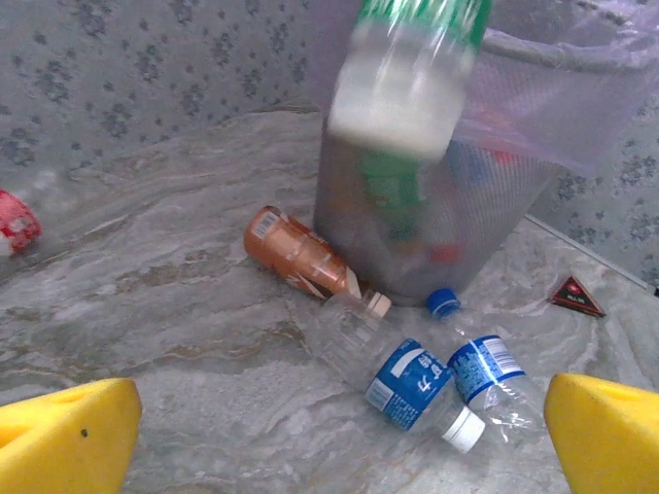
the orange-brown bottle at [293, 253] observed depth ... 0.40m
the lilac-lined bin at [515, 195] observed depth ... 0.33m
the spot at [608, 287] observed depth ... 0.52m
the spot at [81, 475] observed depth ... 0.07m
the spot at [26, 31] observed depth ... 0.41m
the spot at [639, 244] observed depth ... 0.60m
